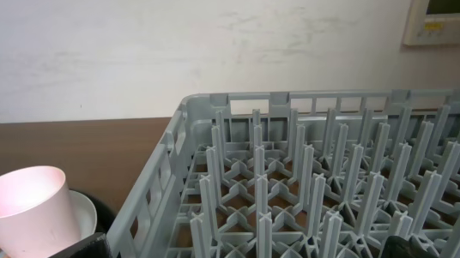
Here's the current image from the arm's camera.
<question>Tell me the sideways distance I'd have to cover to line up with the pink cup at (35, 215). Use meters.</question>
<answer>0.180 m left, roughly.</answer>
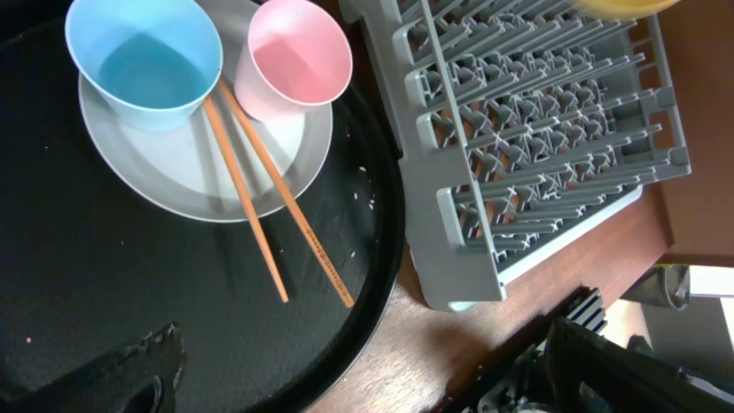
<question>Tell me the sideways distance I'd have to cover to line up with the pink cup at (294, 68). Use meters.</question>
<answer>0.062 m left, roughly.</answer>
